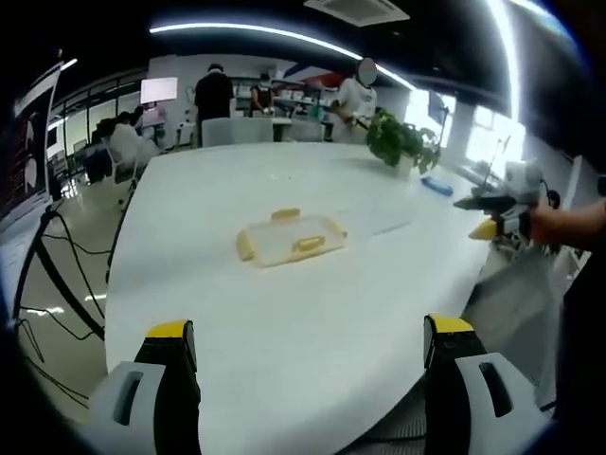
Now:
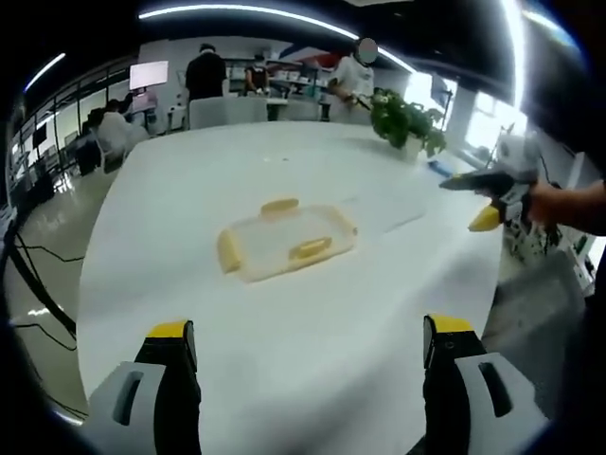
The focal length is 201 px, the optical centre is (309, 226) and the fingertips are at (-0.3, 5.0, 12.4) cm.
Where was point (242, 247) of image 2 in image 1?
[256, 242]
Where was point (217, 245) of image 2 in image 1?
[235, 241]
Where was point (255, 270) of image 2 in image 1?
[266, 259]
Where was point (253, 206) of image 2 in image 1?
[263, 212]
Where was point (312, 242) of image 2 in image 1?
[310, 239]
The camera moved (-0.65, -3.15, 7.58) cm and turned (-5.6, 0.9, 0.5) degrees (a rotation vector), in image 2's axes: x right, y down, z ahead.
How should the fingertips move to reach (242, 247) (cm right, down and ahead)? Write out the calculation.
Match in image 1: (256, 242)
Lens distortion: small
With the camera's turn undone = (256, 242) rotated by (5.6, -0.9, -0.5) degrees = (253, 223)
Parallax in y = 223 - 247 = -24 px
Pixels from centre = 223 - 226 = -3 px
Depth = (focal length * move down - pixels from centre * move ahead) / parallax = (201 * (-3.15) - (-3) * 7.58) / (-24) = (-633.15 - (-22.74)) / (-24) = -610.41 / (-24) = 25.4 cm
Right of the camera: about -8.8 cm
Down from the camera: about 2.7 cm
Offset = (right, down, depth) - fingertips = (-8.8, 2.7, 25.4) - (-0.3, 5.0, 12.4) = (-8.5, -2.3, 13.0) cm
Is that point where the fingertips would close? no
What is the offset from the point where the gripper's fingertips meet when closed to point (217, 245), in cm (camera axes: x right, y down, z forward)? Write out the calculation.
Match in image 1: (235, 241)
Lens distortion: small
With the camera's turn undone = (235, 241) rotated by (5.6, -0.9, -0.5) degrees = (232, 222)
Parallax in y = 222 - 245 = -23 px
Pixels from centre = 222 - 226 = -4 px
Depth = (focal length * move down - pixels from centre * move ahead) / parallax = (201 * (-3.15) - (-4) * 7.58) / (-23) = (-633.15 - (-30.32)) / (-23) = -602.83 / (-23) = 26.2 cm
Right of the camera: about -12.9 cm
Down from the camera: about 2.7 cm
Offset = (right, down, depth) - fingertips = (-12.9, 2.7, 26.2) - (-0.3, 5.0, 12.4) = (-12.6, -2.3, 13.8) cm
Is that point where the fingertips would close? no
